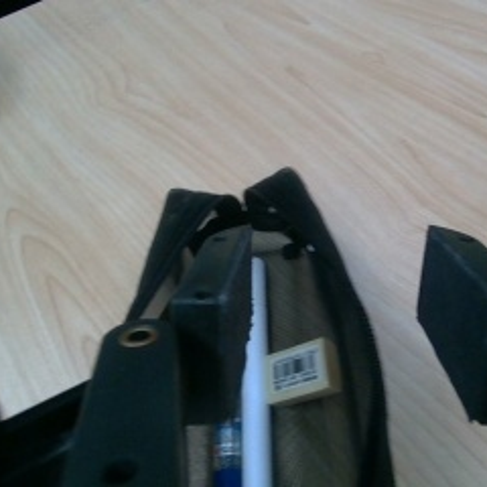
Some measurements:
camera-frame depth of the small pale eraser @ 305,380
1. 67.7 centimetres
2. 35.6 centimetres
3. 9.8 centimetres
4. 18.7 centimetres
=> 4.
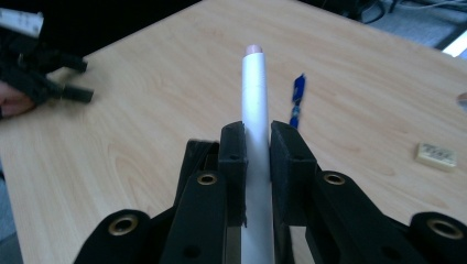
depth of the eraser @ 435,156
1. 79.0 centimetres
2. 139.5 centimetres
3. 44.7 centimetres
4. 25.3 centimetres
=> 4.
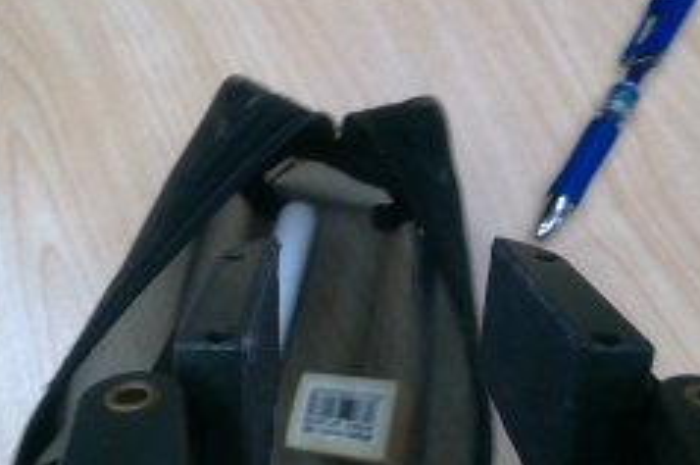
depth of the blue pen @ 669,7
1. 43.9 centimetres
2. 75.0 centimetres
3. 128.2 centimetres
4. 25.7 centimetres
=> 4.
